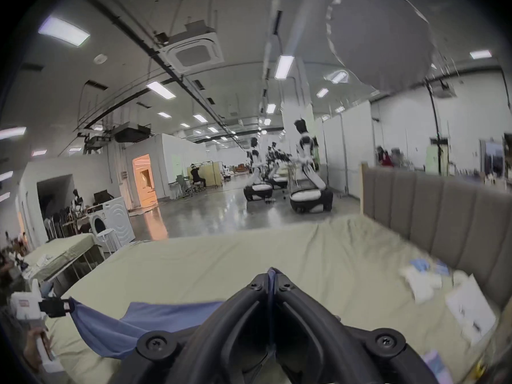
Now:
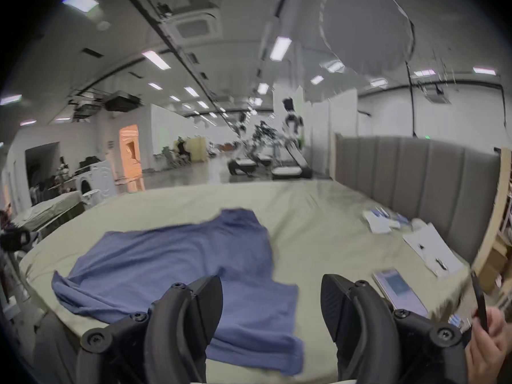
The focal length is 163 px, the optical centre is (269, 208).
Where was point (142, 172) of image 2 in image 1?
[158, 201]
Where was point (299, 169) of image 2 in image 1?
[318, 192]
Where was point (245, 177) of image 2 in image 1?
[262, 203]
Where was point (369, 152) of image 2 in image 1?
[404, 188]
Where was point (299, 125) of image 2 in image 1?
[314, 146]
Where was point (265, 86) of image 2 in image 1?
[273, 106]
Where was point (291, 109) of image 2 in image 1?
[304, 131]
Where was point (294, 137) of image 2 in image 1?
[311, 160]
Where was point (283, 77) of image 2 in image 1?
[290, 95]
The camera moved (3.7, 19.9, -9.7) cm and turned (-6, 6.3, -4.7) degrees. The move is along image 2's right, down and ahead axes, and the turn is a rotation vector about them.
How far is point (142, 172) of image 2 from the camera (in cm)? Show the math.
Match in image 1: (158, 201)
Lens distortion: too large to triangulate
Depth ≈ 587.8 cm
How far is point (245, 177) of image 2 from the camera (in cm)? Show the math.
Match in image 1: (262, 203)
Lens distortion: small
With the camera's turn undone = (262, 203) rotated by (6, -6.3, 4.7) degrees = (245, 184)
Disparity in y = 184 − 177 = 7 px, too small to triangulate
Depth ≈ 383.7 cm
